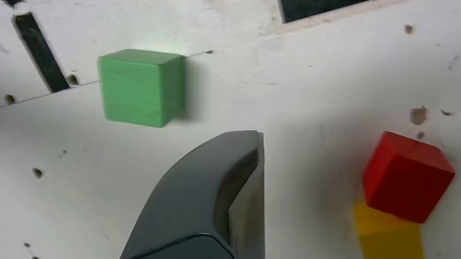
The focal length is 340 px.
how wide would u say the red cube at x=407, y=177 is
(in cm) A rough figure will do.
5cm
